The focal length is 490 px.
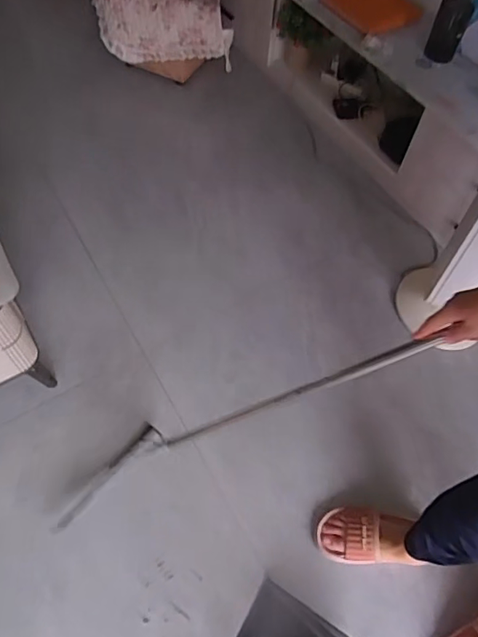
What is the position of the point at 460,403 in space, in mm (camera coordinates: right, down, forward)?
(616, 231, 1351)

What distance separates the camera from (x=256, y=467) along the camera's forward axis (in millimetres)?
1227

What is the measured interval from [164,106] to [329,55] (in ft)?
2.116

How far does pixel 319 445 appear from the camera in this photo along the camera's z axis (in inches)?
50.85

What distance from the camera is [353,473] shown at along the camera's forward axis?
125.2 centimetres

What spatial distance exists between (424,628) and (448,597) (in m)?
0.082

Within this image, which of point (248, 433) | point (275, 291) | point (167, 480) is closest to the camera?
point (167, 480)

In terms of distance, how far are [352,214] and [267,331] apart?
0.587 metres

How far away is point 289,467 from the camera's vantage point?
1.243 meters

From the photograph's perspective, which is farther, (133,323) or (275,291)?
(275,291)

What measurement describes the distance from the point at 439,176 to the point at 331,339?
569mm

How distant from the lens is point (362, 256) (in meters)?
1.603

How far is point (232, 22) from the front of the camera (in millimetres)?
1736

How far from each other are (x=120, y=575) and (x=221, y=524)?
0.225 m

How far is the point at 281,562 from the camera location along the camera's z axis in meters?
1.116

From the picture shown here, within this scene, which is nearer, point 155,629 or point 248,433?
point 155,629

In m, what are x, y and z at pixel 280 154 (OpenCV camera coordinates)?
(0.149, -0.587, 1.661)

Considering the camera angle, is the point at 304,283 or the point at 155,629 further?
the point at 304,283

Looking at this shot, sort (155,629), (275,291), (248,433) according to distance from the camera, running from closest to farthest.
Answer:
(155,629) → (248,433) → (275,291)

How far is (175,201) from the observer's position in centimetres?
158.2

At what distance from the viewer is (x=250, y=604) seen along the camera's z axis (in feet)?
3.535

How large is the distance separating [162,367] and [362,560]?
637 mm

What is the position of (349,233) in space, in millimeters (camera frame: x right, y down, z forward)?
(386, -298, 1647)
